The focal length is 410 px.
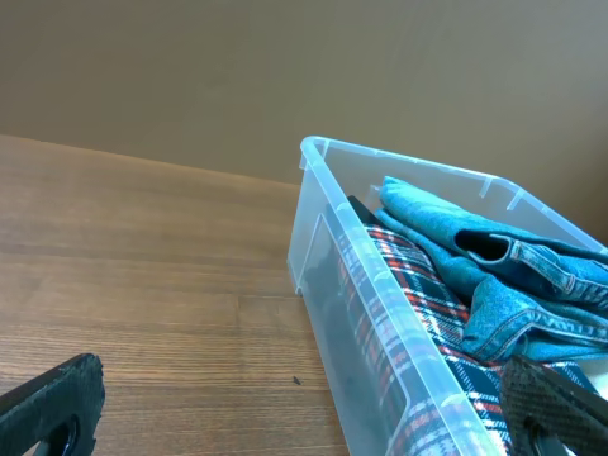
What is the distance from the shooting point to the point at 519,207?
0.474m

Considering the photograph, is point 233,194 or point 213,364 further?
point 233,194

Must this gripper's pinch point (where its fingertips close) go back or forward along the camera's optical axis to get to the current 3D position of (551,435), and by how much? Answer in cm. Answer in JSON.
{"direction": "back", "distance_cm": 1.8}

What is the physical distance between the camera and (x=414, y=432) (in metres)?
0.179

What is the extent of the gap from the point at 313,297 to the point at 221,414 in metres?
0.129

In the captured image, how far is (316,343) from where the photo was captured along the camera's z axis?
359 mm

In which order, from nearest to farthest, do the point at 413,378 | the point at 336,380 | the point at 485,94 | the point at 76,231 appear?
the point at 413,378
the point at 336,380
the point at 76,231
the point at 485,94

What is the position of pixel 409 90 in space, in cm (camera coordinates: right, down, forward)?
(15.2, -19.8, 59.2)

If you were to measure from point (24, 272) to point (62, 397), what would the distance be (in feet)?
1.027

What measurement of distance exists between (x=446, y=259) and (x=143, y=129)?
439 millimetres

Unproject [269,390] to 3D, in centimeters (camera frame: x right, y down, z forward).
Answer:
(-2.6, 12.0, 30.3)

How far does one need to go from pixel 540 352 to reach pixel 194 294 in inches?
10.71

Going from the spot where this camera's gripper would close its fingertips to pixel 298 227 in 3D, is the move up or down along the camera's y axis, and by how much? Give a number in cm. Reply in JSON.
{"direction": "up", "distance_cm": 3.5}

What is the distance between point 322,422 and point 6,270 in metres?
0.277

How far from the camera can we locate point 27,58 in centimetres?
48.3

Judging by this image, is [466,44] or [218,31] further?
[466,44]

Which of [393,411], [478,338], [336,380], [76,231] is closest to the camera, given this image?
[393,411]

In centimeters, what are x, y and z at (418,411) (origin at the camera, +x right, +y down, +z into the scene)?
(5.0, 8.0, 17.7)

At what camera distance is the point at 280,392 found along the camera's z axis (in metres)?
0.304

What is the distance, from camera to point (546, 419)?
0.254ft

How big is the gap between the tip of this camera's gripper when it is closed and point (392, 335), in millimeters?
120

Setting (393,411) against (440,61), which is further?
(440,61)

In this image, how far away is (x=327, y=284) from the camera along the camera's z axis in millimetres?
329

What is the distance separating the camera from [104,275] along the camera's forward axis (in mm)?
357

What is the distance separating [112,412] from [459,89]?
58.8 cm

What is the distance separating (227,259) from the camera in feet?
1.405

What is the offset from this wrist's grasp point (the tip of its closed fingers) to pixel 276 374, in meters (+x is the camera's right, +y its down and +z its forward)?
(-0.020, 0.080, 0.223)
